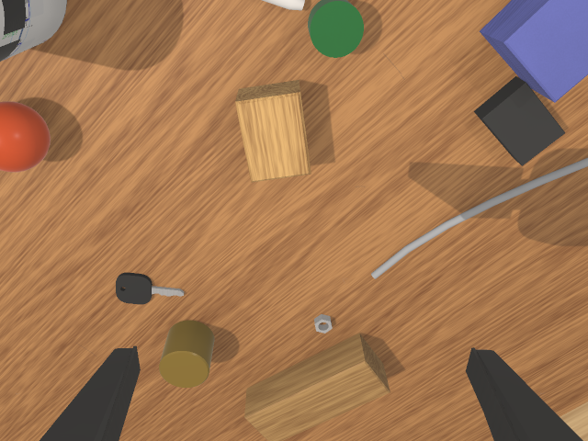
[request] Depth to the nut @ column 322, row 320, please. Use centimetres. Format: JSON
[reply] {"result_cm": 40.3}
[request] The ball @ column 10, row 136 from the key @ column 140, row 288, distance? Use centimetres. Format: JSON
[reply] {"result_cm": 14.8}
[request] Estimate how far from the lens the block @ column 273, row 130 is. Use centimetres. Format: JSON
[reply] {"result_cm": 30.2}
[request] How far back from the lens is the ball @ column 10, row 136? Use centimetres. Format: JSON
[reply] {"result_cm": 29.1}
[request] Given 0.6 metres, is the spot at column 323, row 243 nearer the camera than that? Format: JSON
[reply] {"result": true}
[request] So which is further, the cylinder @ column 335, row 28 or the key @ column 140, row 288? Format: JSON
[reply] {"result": "key"}
